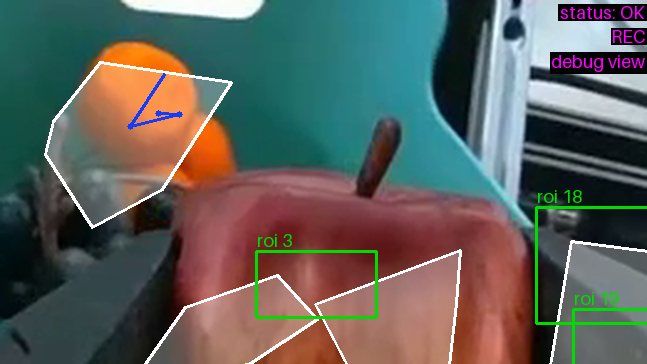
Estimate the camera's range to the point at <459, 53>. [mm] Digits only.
385
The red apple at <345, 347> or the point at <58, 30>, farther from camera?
point at <58, 30>
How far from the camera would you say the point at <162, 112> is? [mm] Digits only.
272
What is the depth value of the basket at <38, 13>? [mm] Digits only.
290
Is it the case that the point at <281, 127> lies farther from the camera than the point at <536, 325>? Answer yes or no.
Yes
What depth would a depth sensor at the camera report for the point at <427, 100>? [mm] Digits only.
322
